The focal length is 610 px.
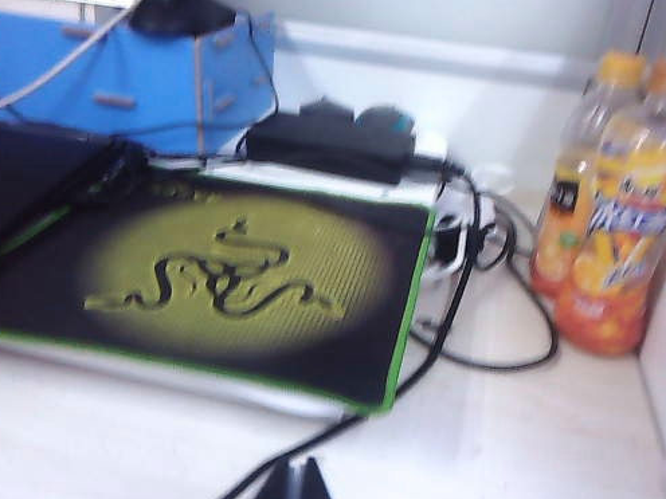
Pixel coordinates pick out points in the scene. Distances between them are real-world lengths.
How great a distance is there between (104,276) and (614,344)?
0.369 meters

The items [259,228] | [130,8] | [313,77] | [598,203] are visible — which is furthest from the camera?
[313,77]

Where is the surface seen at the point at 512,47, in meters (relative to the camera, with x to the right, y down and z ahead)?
(0.199, -0.224, 0.665)

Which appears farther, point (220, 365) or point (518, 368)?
point (518, 368)

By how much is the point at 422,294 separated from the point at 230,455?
22.5 cm

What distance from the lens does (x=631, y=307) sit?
44.5 cm

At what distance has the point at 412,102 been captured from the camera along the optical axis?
702 millimetres

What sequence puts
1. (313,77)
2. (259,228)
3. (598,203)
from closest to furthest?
(598,203) < (259,228) < (313,77)

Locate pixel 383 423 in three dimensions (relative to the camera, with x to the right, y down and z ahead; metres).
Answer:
(0.033, 0.112, 0.398)

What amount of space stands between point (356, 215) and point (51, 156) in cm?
25.8

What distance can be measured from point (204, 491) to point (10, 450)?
0.118 metres

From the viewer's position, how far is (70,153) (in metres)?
0.519

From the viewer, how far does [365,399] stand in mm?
331

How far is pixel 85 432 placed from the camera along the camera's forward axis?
37.9 cm

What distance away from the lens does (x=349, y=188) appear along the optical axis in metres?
0.548

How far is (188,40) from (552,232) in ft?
1.156

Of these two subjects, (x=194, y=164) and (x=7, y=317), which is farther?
(x=194, y=164)

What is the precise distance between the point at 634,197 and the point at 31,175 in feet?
1.457

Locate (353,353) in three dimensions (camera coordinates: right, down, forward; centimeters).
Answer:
(1.2, 6.1, 35.9)

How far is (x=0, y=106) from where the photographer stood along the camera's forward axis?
61.4 centimetres

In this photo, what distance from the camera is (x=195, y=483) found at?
0.352 metres

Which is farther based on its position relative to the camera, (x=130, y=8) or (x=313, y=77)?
(x=313, y=77)

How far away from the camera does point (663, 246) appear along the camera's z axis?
1.388ft
